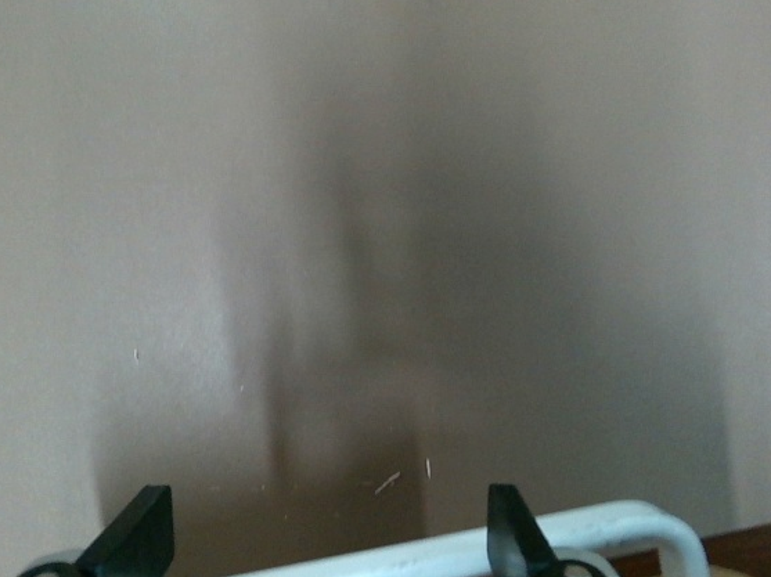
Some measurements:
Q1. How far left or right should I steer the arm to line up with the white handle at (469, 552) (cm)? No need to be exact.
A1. right by 4cm

